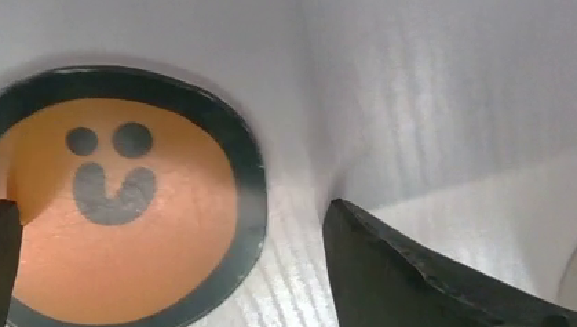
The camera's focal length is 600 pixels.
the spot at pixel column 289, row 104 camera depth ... 140 millimeters.
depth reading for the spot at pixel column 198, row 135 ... 140 millimeters.
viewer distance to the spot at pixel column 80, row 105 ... 132 millimeters.
